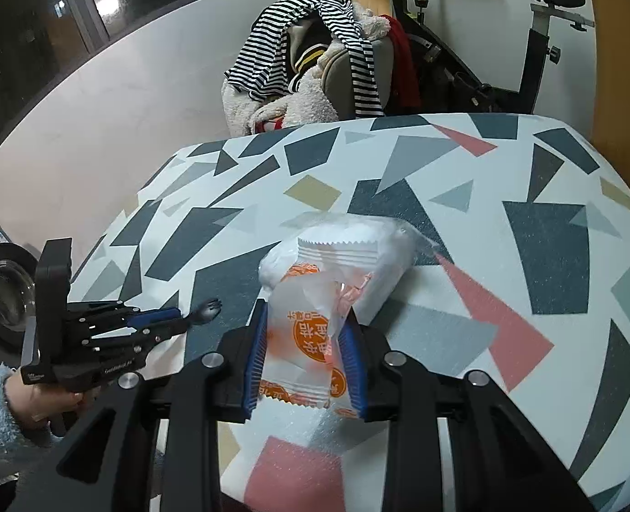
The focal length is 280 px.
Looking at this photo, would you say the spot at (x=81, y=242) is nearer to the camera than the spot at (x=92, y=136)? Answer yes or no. no
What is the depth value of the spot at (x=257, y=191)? 404 millimeters
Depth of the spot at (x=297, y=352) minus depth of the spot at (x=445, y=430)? -20 millimeters
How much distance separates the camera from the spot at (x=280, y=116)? 763 millimeters
